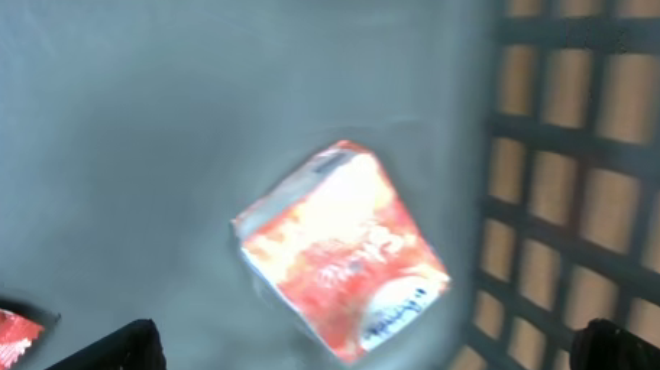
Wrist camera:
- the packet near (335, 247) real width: 5.3 cm
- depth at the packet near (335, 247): 16.2 cm
